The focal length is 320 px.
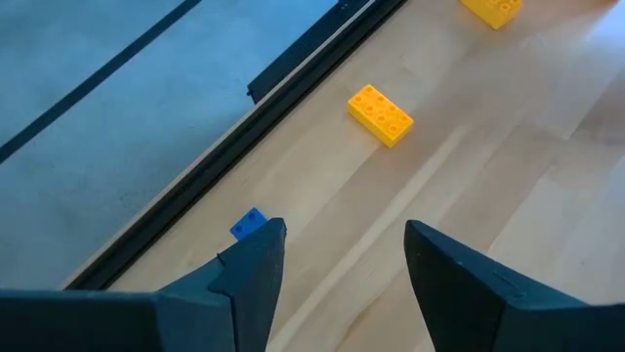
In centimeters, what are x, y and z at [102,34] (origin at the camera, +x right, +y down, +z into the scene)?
(-106.4, -72.2, 156.2)

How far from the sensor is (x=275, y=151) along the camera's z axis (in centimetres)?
34.2

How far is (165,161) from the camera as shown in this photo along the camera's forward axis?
128.0cm

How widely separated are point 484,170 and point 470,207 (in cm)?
4.4

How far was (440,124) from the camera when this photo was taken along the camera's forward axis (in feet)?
1.116

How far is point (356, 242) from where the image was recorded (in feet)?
0.995

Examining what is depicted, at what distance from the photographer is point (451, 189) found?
0.314 metres

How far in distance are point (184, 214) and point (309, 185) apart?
0.132 metres

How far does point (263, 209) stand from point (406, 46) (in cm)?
25.8

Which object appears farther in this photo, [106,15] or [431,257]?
[106,15]

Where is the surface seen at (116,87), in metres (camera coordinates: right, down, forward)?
(-0.910, -0.421, 1.438)

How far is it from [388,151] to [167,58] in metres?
1.483

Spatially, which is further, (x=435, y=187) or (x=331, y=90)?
(x=331, y=90)

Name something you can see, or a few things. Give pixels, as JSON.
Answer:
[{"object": "small blue block", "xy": [249, 224]}]

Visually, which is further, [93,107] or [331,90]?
[93,107]

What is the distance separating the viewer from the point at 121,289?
0.992 ft

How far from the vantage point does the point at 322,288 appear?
0.952ft

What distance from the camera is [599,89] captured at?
0.343 metres
